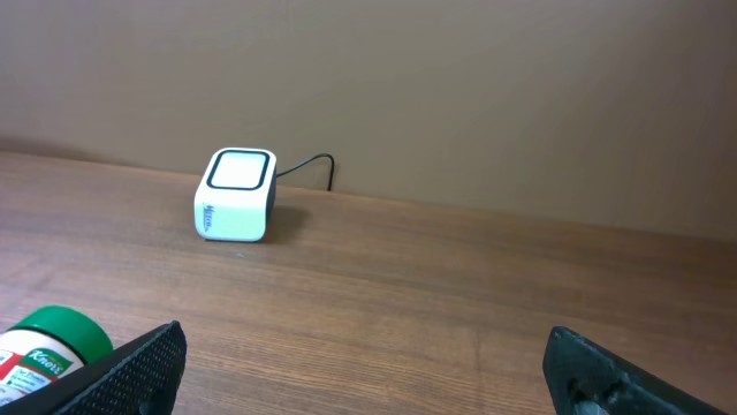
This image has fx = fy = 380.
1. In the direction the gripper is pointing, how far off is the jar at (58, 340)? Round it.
The axial distance from the jaws to the jar at (58, 340) is 4 in.
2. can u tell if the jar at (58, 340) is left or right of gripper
With the gripper as reference, the jar at (58, 340) sits to the left.
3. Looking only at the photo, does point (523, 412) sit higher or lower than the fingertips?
In the photo, point (523, 412) appears lower than the fingertips.
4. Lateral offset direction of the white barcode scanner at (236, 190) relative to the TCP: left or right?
In this image, the white barcode scanner at (236, 190) sits on the gripper's left.
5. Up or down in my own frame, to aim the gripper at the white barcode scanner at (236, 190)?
In the end effector's frame, the vertical direction toward the white barcode scanner at (236, 190) is down.
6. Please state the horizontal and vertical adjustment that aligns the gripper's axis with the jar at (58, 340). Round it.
The sideways and vertical offset from the gripper's axis to the jar at (58, 340) is 8 in left and 4 in down.
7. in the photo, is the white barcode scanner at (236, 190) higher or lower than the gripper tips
The white barcode scanner at (236, 190) is higher in the photo.
